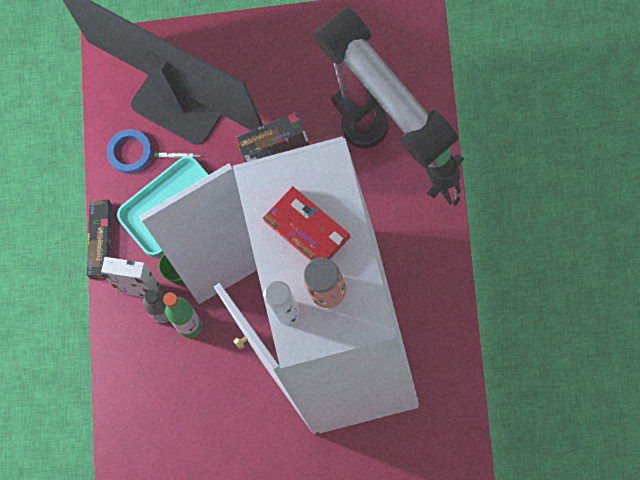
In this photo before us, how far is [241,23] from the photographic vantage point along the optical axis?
4.469 meters

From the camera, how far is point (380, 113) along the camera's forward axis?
430.9cm

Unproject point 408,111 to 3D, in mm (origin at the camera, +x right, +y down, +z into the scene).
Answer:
(187, -271, 3777)

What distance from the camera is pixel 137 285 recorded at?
418.0 cm

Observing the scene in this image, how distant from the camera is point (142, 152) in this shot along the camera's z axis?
4394 mm

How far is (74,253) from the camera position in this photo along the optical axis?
526.7 centimetres

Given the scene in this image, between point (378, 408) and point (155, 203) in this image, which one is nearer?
point (378, 408)

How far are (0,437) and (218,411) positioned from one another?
1.182m

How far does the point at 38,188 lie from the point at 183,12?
698 millimetres

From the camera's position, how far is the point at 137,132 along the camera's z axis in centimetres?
438.6

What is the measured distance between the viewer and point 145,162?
436.2 cm

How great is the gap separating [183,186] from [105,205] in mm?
194

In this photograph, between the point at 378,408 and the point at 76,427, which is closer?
the point at 378,408

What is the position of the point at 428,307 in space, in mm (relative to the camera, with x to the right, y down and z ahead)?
(253, 158, 4181)

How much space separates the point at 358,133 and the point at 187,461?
880 mm

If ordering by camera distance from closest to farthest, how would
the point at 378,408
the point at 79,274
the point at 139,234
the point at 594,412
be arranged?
1. the point at 378,408
2. the point at 139,234
3. the point at 594,412
4. the point at 79,274

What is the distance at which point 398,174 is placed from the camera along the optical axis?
4.292m
